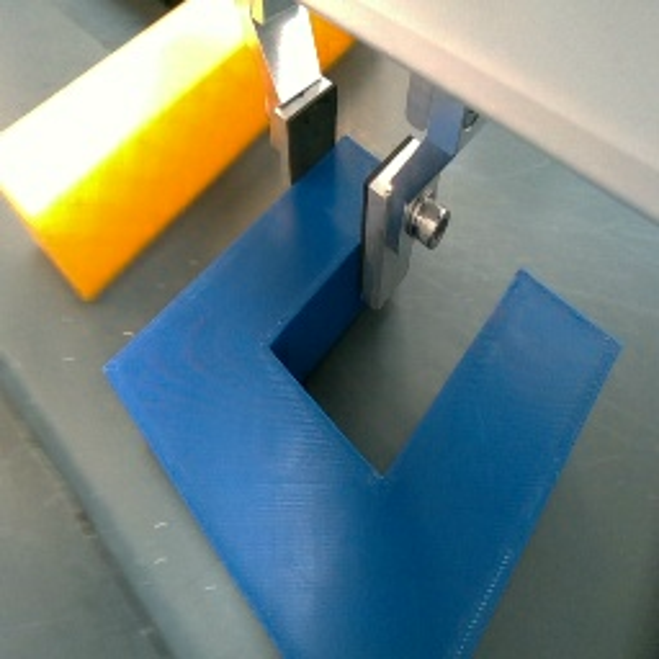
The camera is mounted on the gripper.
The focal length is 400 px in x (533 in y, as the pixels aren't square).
The point at x=302, y=400 — depth? Measure in centimetres. Digits only.
11.5
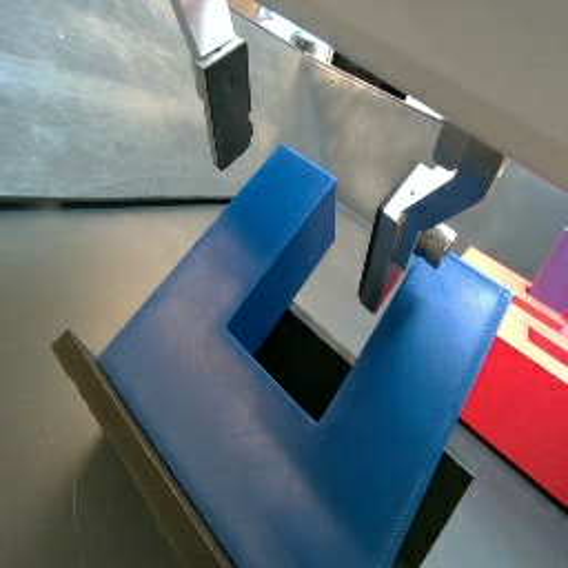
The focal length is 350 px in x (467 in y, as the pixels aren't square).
The point at x=158, y=433 — depth? Measure in centimetres. Digits only.
10.5
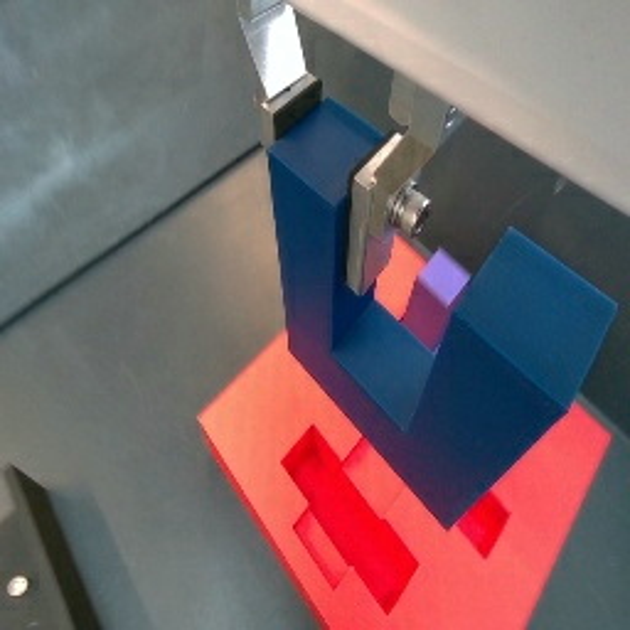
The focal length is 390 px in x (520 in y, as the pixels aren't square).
The point at x=429, y=173 — depth? Measure in centimetres. Digits only.
42.5
